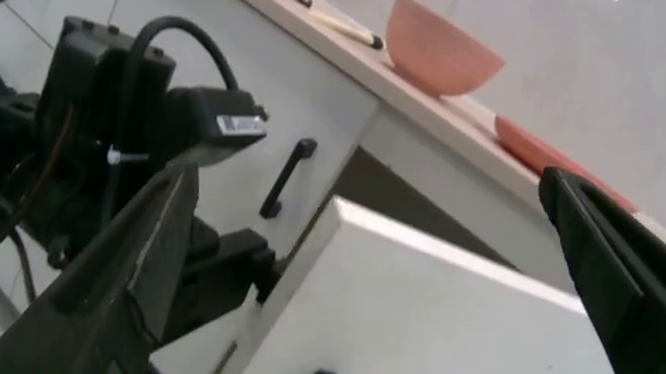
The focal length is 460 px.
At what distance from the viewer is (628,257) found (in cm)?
9.0

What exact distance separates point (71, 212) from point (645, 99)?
0.930 meters

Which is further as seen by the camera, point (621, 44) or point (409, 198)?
point (621, 44)

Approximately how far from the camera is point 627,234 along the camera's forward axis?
9.7cm

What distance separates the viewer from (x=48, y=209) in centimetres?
21.5

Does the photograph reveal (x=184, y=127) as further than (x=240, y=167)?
No

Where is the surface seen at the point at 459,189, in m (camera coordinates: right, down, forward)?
(0.118, 0.002, 0.431)

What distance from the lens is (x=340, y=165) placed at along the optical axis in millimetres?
488

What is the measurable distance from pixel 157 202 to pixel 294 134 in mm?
405

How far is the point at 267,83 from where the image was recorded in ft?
1.692

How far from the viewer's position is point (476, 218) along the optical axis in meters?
0.428

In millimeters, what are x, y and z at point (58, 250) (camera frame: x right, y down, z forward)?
(-125, 29, 210)

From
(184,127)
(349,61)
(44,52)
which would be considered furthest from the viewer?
(44,52)

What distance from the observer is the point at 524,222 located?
40.5 cm

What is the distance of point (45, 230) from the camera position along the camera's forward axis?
0.711ft

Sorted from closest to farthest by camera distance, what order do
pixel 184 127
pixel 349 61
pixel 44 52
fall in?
1. pixel 184 127
2. pixel 349 61
3. pixel 44 52

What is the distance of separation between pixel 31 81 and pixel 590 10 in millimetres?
971

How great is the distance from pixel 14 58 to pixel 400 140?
669mm

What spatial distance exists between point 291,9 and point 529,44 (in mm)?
596

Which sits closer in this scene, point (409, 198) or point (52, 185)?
point (52, 185)

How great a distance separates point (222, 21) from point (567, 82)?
672 mm

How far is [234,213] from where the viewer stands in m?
0.558

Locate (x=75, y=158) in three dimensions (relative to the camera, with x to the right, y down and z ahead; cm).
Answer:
(-11.6, -1.3, 20.9)
